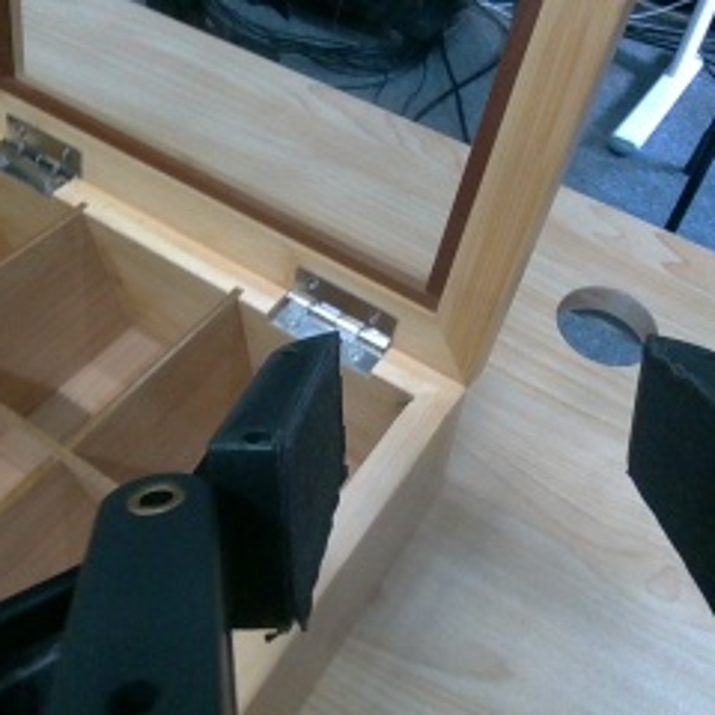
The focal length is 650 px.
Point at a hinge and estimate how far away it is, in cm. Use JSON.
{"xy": [317, 308], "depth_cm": 20.7}
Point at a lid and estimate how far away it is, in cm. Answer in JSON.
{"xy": [117, 78], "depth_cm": 23.6}
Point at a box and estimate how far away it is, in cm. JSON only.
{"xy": [43, 317], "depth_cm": 23.2}
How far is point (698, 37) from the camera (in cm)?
149.4
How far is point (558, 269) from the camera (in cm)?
33.3
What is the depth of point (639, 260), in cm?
34.2
